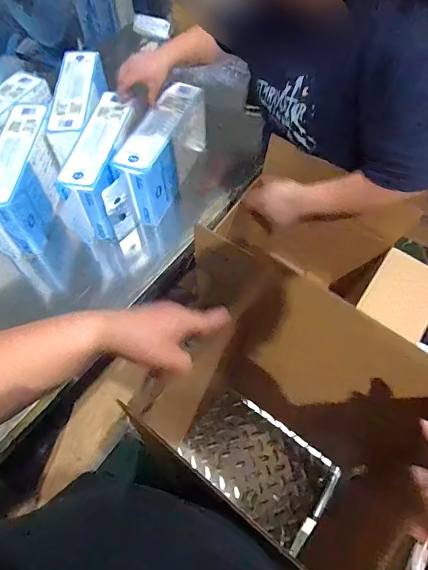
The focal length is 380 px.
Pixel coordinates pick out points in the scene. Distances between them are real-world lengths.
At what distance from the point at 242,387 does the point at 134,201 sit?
1.776ft

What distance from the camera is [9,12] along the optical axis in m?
2.073

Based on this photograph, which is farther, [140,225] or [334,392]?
[140,225]

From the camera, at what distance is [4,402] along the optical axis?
0.349 metres

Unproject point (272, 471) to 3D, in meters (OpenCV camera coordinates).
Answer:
(0.139, 0.445, 0.915)

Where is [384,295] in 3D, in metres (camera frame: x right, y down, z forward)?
(0.353, 0.022, 0.795)

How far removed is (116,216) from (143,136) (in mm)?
173

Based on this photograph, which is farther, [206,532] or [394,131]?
[394,131]

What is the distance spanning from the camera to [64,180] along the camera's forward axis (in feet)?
2.415

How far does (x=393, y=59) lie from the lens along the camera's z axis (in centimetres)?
58.3

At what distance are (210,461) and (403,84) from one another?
34.35 inches

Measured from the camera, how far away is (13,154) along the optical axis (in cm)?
79.5

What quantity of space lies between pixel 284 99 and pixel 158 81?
318mm

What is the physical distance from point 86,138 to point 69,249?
0.278 meters

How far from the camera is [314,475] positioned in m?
0.915

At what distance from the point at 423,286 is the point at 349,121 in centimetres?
37.5

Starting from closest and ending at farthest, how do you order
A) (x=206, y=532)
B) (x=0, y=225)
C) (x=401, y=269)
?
(x=206, y=532)
(x=0, y=225)
(x=401, y=269)

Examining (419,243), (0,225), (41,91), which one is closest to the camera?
(0,225)

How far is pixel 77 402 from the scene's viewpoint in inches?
47.99

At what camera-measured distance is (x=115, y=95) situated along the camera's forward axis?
2.945 ft

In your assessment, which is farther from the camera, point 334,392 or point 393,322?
point 393,322

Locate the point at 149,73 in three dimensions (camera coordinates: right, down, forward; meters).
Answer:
(-0.144, -0.474, 0.860)

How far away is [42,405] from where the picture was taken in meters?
0.684
